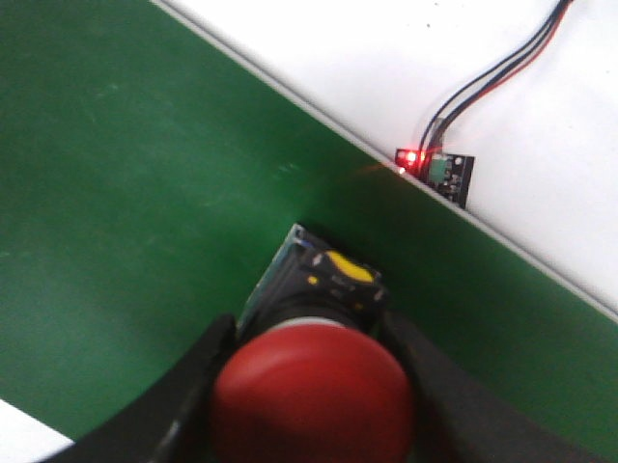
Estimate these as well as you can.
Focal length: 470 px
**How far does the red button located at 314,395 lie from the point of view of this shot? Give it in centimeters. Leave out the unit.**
7.7

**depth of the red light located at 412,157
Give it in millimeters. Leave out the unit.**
208

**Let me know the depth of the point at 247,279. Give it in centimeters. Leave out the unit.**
15.8

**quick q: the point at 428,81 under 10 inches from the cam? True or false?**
true

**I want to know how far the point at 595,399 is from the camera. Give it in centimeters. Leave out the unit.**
16.2

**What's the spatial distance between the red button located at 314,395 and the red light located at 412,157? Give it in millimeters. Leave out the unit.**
150

